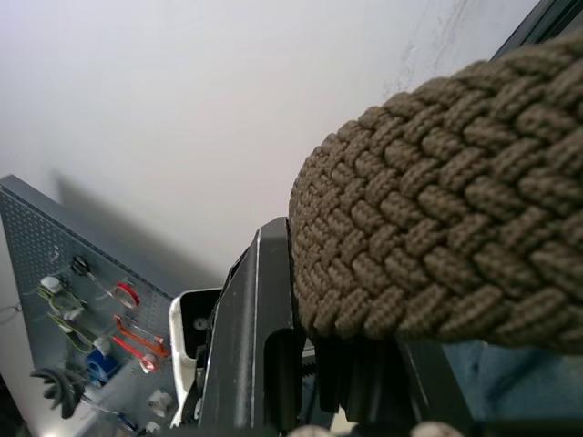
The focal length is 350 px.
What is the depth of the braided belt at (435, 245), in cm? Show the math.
True span ≈ 4.2 cm
Endpoints: (435, 78), (435, 337)
Span in the image = 337 - 78 = 259 px
Depth = focal length · true span / span in the image = 350 · 4.2 / 259 = 5.7 cm
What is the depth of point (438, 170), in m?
0.055
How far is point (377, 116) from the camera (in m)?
0.063
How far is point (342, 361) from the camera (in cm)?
6.6
